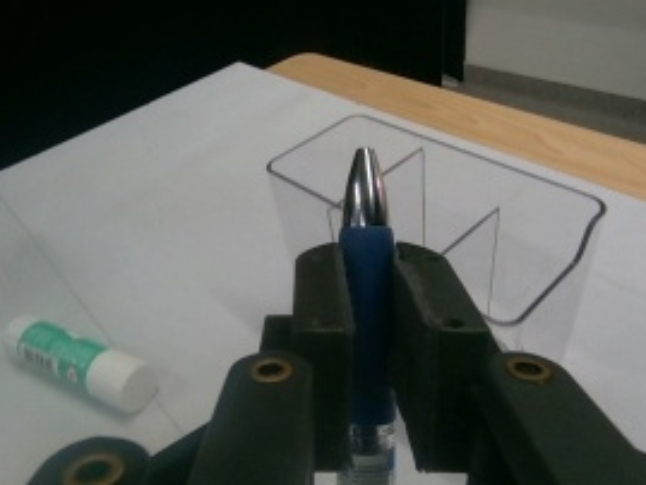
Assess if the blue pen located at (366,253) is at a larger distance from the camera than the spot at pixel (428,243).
No

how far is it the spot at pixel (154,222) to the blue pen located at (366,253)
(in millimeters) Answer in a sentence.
The direct distance between the spot at pixel (154,222) and the blue pen located at (366,253) works out to 322 mm.

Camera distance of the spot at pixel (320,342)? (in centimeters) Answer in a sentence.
From the lens, the spot at pixel (320,342) is about 7.6 cm away.

